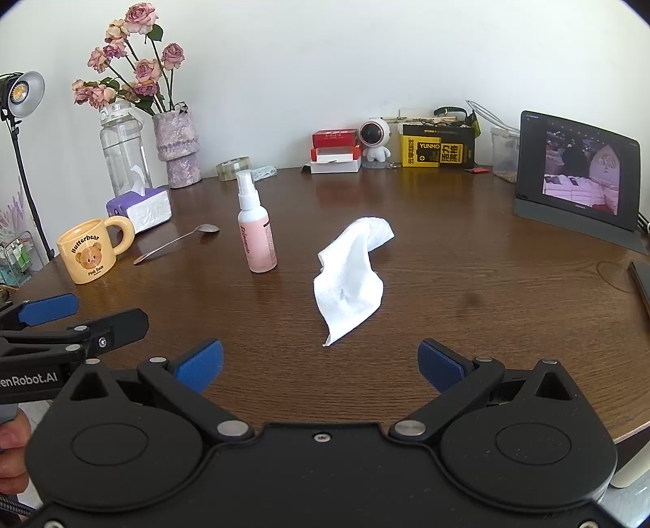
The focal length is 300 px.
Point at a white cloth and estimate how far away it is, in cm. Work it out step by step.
Position in the image: (353, 280)
Edge pixels: (317, 275), (383, 288)
Size in the image = √((383 - 317)² + (288 - 275)²) = 67 px
Physical size ≈ 6.1 cm
Depth = focal length × physical size / size in the image = 300 × 6.1 / 67 = 27.3 cm
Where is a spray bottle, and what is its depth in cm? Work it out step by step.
Position in the image: (255, 231)
Edge pixels: (237, 224), (269, 218)
Size in the image = √((269 - 237)² + (224 - 218)²) = 33 px
Physical size ≈ 3.6 cm
Depth = focal length × physical size / size in the image = 300 × 3.6 / 33 = 32.7 cm
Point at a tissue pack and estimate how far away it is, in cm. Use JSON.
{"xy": [140, 207], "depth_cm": 49.0}
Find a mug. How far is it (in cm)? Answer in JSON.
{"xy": [92, 253], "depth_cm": 36.3}
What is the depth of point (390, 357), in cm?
22.1
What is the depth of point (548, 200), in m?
0.446
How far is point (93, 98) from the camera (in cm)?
51.4
